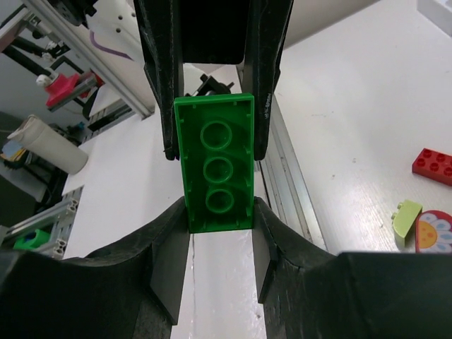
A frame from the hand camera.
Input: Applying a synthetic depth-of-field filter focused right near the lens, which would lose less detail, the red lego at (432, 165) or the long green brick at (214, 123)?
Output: the long green brick
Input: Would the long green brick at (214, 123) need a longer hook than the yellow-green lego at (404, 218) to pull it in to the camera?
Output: no
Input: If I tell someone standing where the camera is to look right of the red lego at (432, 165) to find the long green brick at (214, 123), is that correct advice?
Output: no
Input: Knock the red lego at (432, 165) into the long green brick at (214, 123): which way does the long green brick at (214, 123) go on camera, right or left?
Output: left
